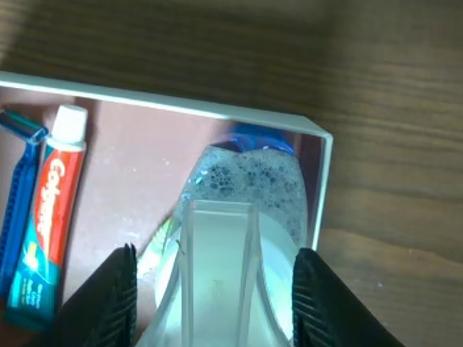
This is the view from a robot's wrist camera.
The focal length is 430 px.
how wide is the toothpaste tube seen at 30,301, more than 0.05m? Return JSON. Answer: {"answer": false}
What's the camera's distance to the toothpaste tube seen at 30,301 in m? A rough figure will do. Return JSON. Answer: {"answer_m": 0.26}
